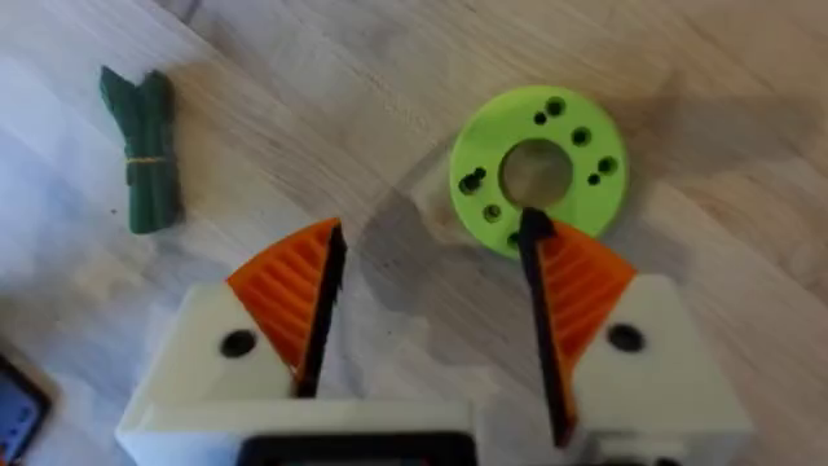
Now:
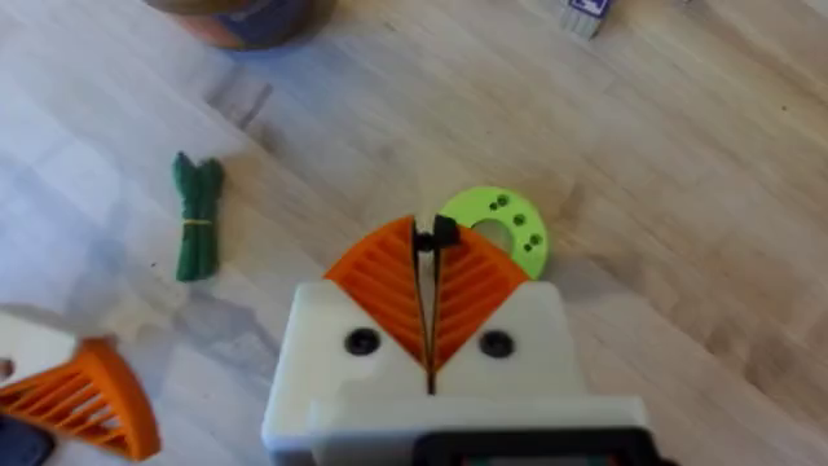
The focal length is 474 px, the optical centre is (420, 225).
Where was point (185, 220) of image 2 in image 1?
[128, 159]
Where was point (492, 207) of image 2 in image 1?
[538, 120]
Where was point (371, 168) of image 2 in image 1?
[360, 70]
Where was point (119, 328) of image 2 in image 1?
[90, 287]
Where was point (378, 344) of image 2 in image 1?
on the gripper
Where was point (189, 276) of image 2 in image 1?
[144, 228]
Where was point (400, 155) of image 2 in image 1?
[399, 47]
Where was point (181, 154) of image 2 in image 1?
[107, 69]
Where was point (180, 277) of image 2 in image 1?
[134, 230]
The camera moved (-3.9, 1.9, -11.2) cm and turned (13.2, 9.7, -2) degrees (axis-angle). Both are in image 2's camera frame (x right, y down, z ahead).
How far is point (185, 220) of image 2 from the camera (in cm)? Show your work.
In image 1: (128, 159)
Lens distortion: small
Corrected for the turn = (128, 159) rotated by (-13.2, -9.7, 2) degrees = (7, 255)
Disparity in x = 7 - 185 = -178 px
Pixels from centre = 7 - 420 = -413 px
Depth = (focal length · move right - pixels from centre · move ahead) / disparity = (474 · (-3.9) - (-413) · (-11.2)) / (-178) = (-1848.6 - 4625.6) / (-178) = -6474.2 / (-178) = 36.4 cm
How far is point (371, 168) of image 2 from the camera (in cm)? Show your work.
In image 1: (360, 70)
Lens distortion: small
Corrected for the turn = (360, 70) rotated by (-13.2, -9.7, 2) degrees = (284, 178)
Disparity in x = 284 - 371 = -87 px
Pixels from centre = 284 - 420 = -136 px
Depth = (focal length · move right - pixels from centre · move ahead) / disparity = (474 · (-3.9) - (-136) · (-11.2)) / (-87) = (-1848.6 - 1523.2) / (-87) = -3371.8 / (-87) = 38.8 cm
